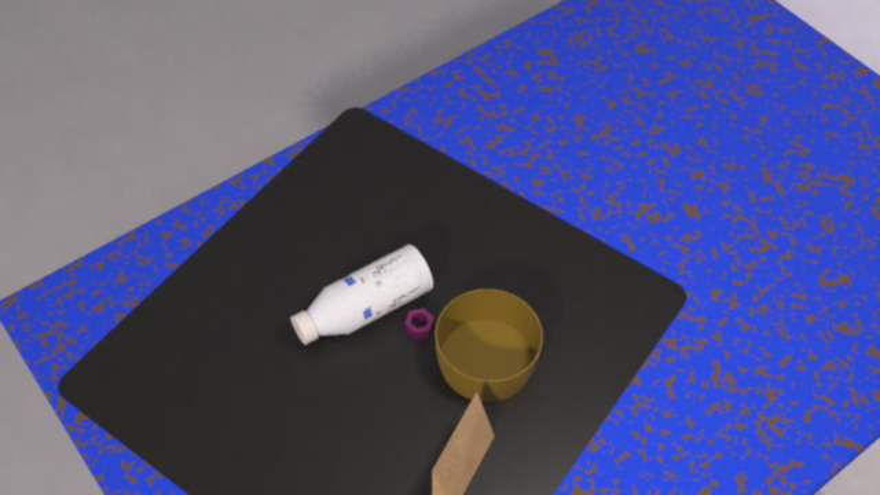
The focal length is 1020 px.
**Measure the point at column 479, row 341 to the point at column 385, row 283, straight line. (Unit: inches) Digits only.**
4

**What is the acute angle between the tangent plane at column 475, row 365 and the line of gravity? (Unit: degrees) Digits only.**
90

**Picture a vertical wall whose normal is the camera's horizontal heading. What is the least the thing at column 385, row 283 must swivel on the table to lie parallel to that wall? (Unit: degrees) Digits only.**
33

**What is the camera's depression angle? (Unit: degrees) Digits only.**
55

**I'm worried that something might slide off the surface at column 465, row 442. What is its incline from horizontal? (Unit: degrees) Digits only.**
73

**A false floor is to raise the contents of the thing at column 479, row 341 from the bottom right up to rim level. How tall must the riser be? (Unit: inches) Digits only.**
2

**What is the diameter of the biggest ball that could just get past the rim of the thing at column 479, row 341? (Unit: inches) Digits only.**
4

